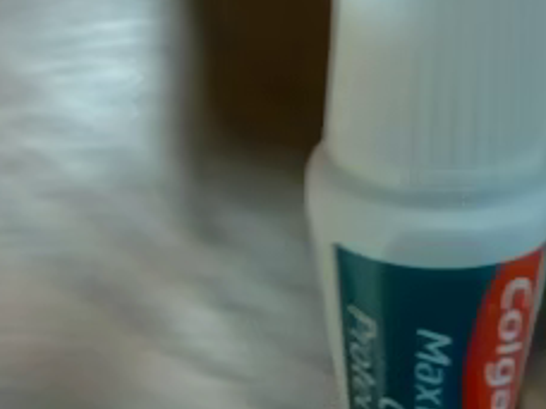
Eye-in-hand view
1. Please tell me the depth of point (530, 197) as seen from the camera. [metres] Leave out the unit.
0.059
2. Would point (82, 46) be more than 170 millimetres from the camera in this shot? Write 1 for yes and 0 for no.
0
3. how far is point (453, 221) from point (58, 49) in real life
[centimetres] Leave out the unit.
5.0
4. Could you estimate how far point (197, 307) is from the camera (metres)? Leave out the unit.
0.103
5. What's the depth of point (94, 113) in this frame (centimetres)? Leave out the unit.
9.1
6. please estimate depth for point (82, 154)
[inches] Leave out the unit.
3.7
